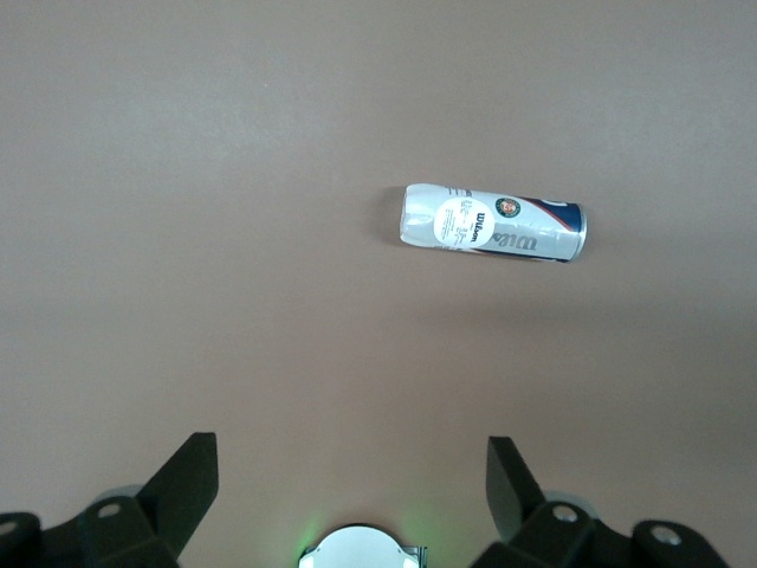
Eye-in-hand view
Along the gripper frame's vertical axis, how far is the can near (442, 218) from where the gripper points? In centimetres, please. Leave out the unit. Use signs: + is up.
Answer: 11.1
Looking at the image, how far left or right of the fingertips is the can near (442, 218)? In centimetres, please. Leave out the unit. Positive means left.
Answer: -7.9
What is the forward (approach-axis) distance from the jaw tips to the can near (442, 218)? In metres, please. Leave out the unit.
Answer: 0.372
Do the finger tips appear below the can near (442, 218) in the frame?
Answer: yes
